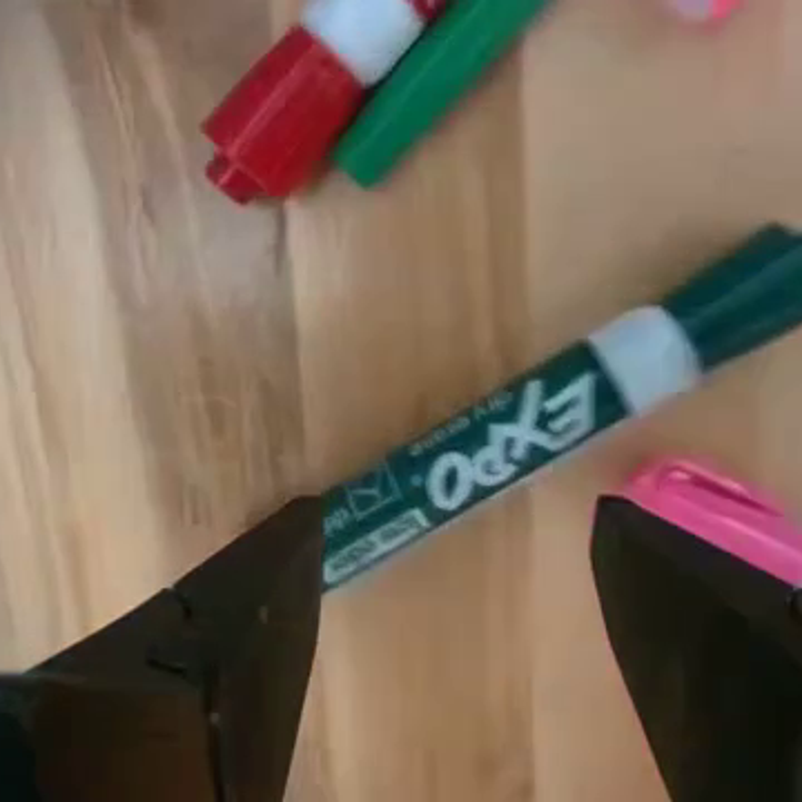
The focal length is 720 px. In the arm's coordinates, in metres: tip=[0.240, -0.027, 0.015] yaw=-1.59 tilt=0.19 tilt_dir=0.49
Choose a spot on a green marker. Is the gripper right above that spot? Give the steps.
Green marker: at (573, 435)
Spot straight below the gripper: (464, 503)
Gap right in the image ≈ 0.018 m
Gap up in the image ≈ 0.012 m
Image right, in the arm's axes = (cos(yaw), sin(yaw)) = (cos(-1.59), sin(-1.59)) = (-0.019, -1.000)
Image up, in the arm's axes = (-sin(yaw), cos(yaw)) = (1.000, -0.019)
Move = gap right * image right + gap up * image up = 0.018 * (-0.019, -1.000) + 0.012 * (1.000, -0.019) = (0.012, -0.018) m
Target = tip + move = (0.240, -0.027) + (0.012, -0.018) = (0.252, -0.045) m
Distance to move = sqrt(0.012^2 + (-0.018)^2) = 0.022 m
Lined up (within 0.02 m)? 0.022 >= 0.02, so no
